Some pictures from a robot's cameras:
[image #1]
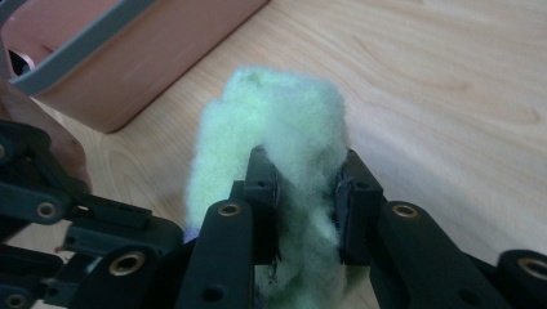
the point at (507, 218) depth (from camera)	14.6 cm
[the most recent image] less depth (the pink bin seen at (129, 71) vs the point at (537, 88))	The point at (537, 88)
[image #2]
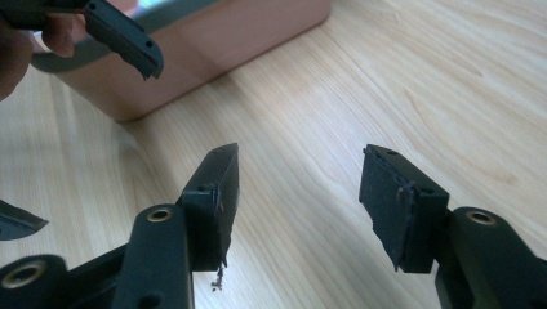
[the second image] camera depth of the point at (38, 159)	25.4 cm
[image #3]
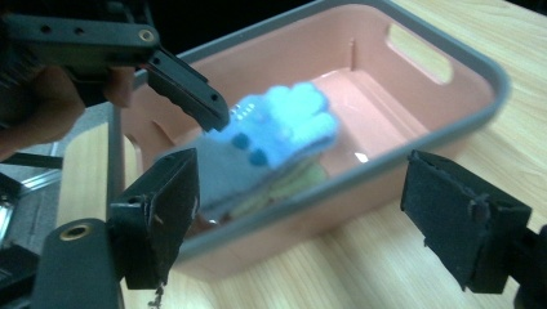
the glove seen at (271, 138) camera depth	20.7 cm
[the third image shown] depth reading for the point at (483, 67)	18.9 cm
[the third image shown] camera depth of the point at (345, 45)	31.5 cm
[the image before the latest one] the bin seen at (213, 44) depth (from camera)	23.4 cm
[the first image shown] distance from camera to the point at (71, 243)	7.7 cm
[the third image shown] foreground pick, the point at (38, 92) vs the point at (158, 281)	The point at (158, 281)
